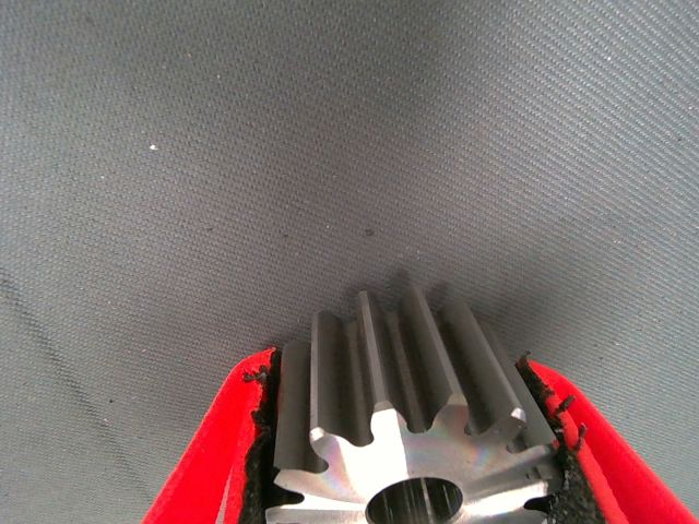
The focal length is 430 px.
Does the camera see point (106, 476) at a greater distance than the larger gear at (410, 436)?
yes
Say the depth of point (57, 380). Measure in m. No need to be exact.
Depth: 0.09m.
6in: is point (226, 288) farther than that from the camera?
no
